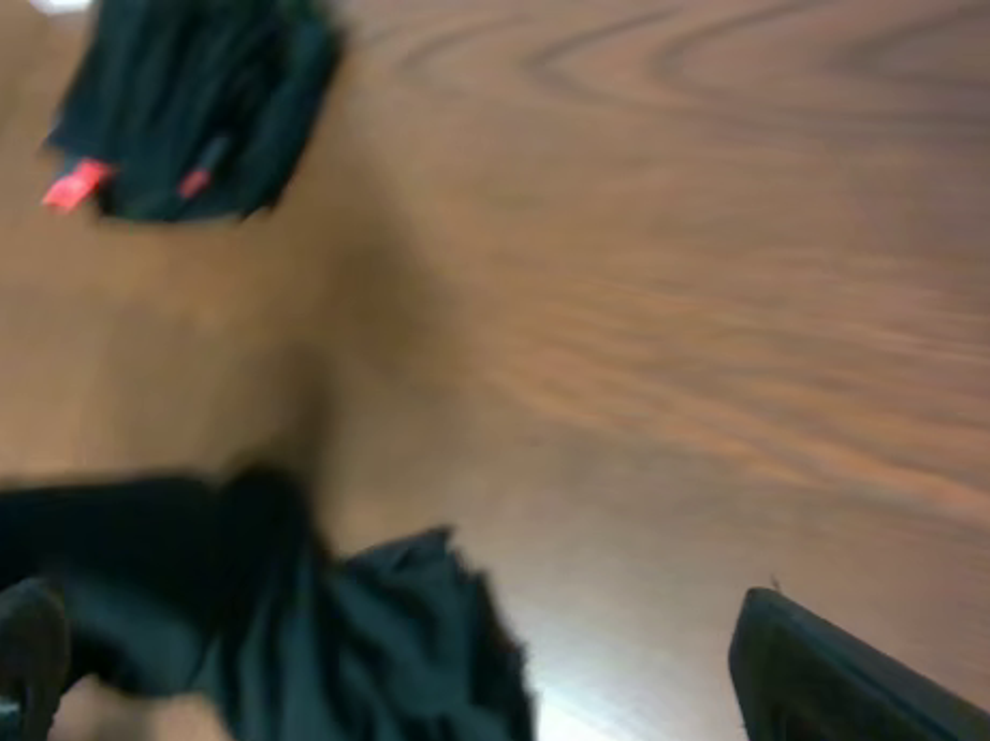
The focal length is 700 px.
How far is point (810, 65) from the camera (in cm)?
40.6
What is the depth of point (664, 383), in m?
0.40
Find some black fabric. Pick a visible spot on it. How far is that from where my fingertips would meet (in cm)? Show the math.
Where the fingertips would meet: at (400, 639), depth ≈ 9.5 cm
Black fabric: at (205, 71), depth ≈ 55.5 cm
Forward = object depth - fingertip depth = 55.5 - 9.5 = 46.0 cm
Right of the fingertips ≈ -15.7 cm
Down from the fingertips ≈ -28.4 cm
Distance = √(forward² + right² + down²) = √(46.0² + (-15.7)² + (-28.4)²) = 56.3 cm
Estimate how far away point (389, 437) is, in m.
0.49
